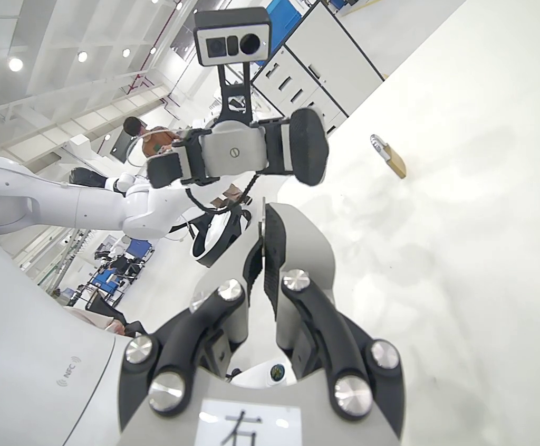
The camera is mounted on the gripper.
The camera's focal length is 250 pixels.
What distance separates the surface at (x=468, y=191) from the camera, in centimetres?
25.0 centimetres, roughly.

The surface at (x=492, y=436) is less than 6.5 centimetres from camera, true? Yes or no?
No.

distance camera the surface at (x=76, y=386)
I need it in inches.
The surface at (x=76, y=386) sits about 11.6 inches away.

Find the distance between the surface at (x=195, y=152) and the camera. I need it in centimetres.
The surface at (x=195, y=152) sits about 21.9 centimetres away.

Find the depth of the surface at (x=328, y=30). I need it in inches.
Maybe 76.1 inches.

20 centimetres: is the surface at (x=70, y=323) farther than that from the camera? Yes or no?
Yes.

